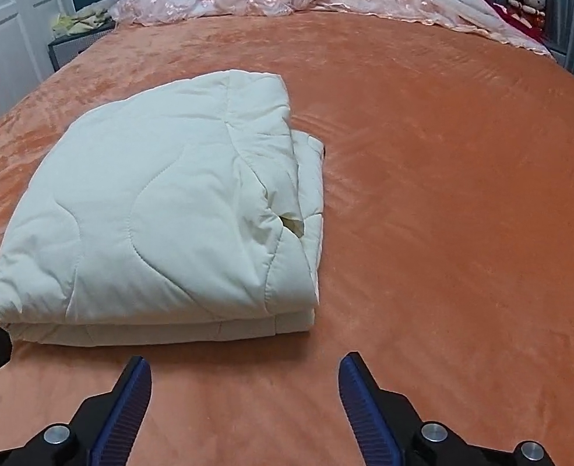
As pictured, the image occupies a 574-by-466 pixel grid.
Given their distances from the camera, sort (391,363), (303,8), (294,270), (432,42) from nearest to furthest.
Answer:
1. (294,270)
2. (391,363)
3. (432,42)
4. (303,8)

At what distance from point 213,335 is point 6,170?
1.579ft

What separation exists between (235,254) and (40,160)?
450 millimetres

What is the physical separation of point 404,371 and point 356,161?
0.253 metres

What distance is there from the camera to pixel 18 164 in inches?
17.85

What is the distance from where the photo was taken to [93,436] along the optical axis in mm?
67

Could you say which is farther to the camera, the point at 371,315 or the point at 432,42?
the point at 432,42

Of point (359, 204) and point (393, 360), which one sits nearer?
point (393, 360)

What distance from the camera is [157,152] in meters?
0.244

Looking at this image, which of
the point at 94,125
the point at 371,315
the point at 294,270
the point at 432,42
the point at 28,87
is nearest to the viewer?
the point at 294,270

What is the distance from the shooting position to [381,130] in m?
0.463

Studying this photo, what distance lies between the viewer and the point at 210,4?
1114 millimetres

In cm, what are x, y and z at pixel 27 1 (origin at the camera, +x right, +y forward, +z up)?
(-122.5, 118.1, 122.6)

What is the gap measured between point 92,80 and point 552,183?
90.6cm

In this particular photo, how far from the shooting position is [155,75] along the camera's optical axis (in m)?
0.670

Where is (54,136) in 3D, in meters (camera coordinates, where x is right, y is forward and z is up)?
(-0.385, 0.508, 0.177)

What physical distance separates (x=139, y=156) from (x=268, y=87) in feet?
0.466

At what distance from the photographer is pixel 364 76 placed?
2.015 feet

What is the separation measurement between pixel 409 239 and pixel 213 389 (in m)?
0.213

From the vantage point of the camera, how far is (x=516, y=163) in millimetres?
428

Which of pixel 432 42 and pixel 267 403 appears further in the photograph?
pixel 432 42

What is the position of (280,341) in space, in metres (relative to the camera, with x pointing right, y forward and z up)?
(-0.004, 0.248, -0.076)

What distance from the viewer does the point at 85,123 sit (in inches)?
12.59
